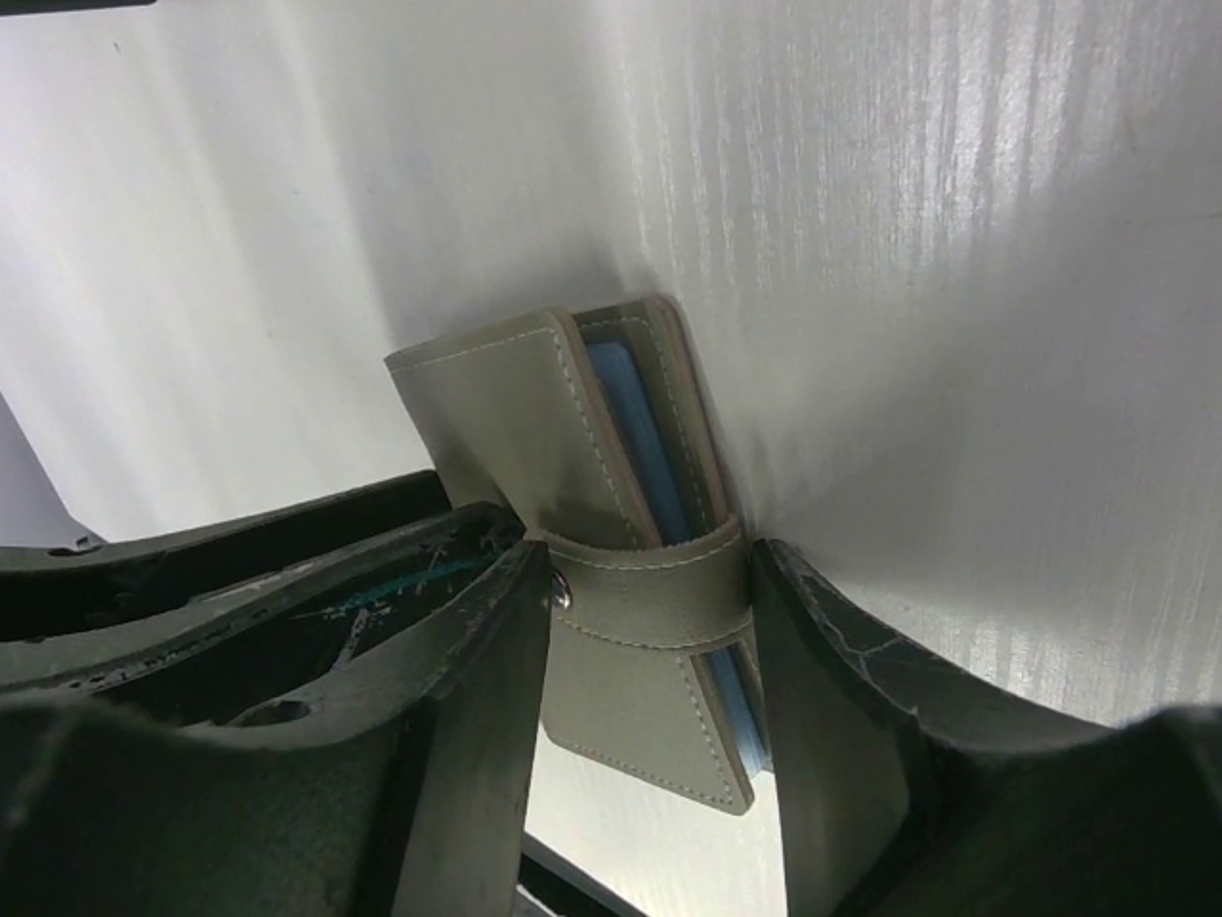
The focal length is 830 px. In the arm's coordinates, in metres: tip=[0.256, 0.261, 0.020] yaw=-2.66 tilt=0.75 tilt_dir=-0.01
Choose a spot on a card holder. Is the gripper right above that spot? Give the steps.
Card holder: at (564, 440)
Where the gripper would land: (649, 554)
Gap right in the image ≈ -0.016 m
Gap up in the image ≈ 0.020 m
Image right, in the arm's axes = (cos(yaw), sin(yaw)) = (cos(-2.66), sin(-2.66)) = (-0.886, -0.463)
Image up, in the arm's axes = (-sin(yaw), cos(yaw)) = (0.463, -0.886)
Move = gap right * image right + gap up * image up = -0.016 * (-0.886, -0.463) + 0.020 * (0.463, -0.886) = (0.023, -0.010) m
Goal = tip + move = (0.256, 0.261) + (0.023, -0.010) = (0.279, 0.251) m
Distance to move = sqrt(0.023^2 + (-0.010)^2) = 0.025 m
Lined up (within 0.02 m)? 0.025 >= 0.02, so no
